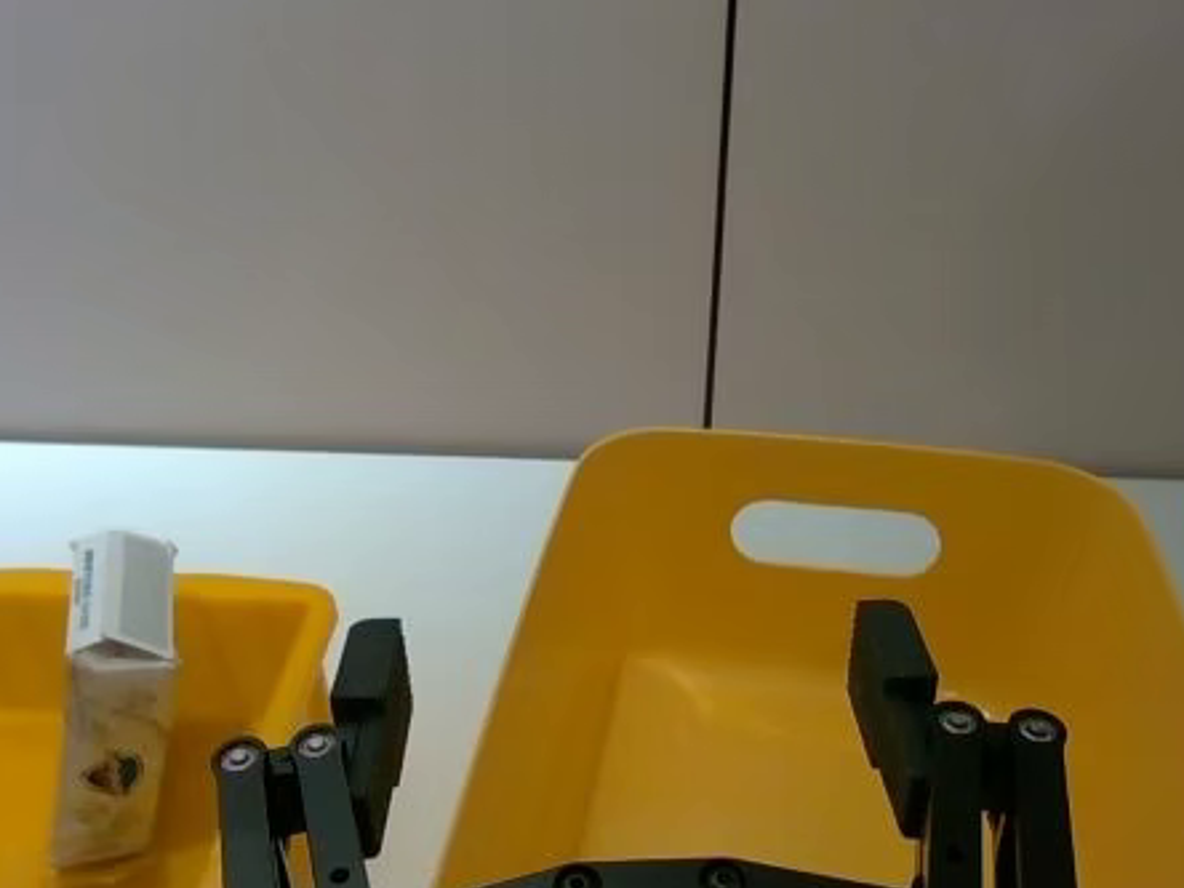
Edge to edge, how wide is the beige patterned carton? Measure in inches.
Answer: 1.2 inches
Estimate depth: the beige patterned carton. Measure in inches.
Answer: 13.1 inches
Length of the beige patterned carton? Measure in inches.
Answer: 4.7 inches
